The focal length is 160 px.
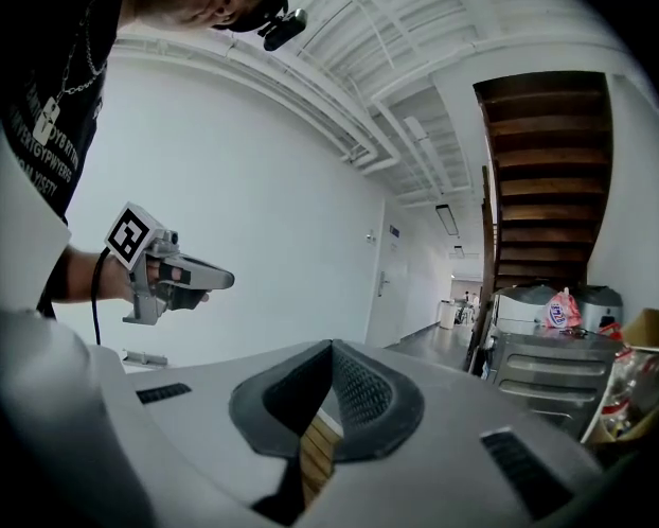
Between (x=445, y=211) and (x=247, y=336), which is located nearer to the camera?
(x=247, y=336)

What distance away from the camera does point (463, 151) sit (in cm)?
112.0

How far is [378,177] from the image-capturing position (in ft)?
6.615

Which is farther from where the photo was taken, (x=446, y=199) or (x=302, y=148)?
(x=446, y=199)

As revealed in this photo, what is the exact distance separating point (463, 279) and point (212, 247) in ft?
19.010

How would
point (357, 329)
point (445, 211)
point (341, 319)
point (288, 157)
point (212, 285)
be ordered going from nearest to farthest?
point (212, 285) → point (288, 157) → point (341, 319) → point (357, 329) → point (445, 211)

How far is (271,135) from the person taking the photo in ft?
3.532

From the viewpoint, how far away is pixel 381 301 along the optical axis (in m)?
2.117

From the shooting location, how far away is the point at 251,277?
106.1 centimetres

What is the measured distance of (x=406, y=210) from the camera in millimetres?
2559

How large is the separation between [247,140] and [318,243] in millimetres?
1033

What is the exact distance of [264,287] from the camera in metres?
1.120

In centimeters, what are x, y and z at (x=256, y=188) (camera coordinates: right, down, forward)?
(-53.4, -55.7, 105.3)

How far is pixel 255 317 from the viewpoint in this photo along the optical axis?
3.538 feet

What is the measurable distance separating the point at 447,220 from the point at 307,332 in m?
2.850

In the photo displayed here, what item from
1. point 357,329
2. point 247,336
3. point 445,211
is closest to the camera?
point 247,336

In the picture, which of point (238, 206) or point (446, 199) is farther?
point (446, 199)

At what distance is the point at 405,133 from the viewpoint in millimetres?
1124

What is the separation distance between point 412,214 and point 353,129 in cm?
207.2

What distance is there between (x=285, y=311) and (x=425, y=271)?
322.8 centimetres

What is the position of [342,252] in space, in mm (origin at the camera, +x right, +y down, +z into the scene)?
(135, -113, 1615)

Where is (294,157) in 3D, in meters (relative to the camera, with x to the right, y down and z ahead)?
(-0.310, -0.927, 1.222)

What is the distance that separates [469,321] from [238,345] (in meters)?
6.076
